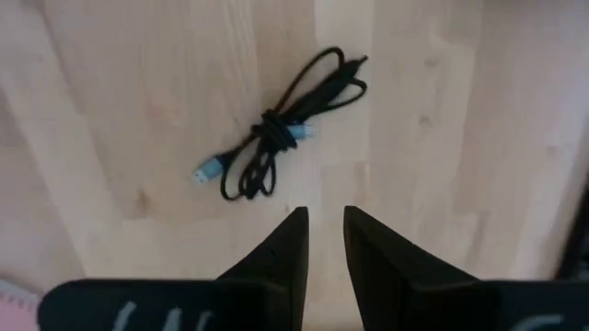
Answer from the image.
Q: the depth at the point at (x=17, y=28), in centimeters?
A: 19.9 centimeters
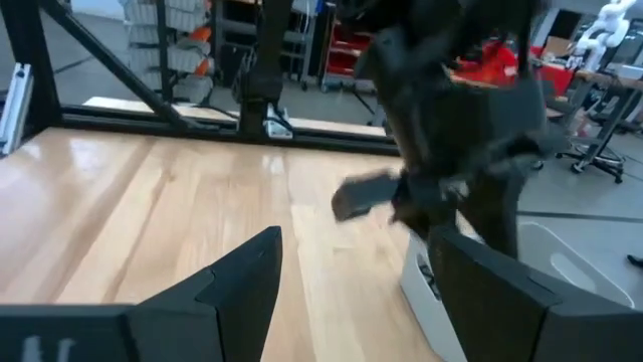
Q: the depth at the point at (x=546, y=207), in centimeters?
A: 241.5 centimeters
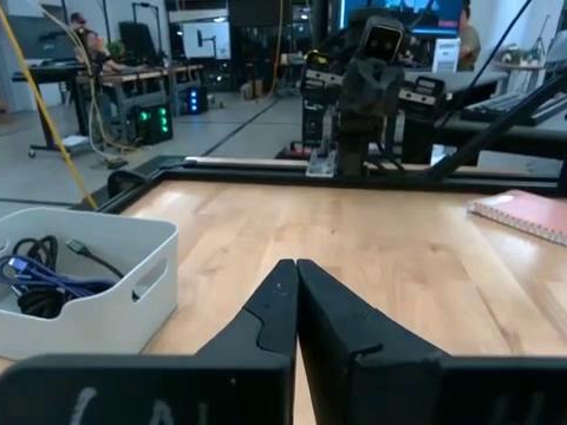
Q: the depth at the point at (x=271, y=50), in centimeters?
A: 608.4 centimeters
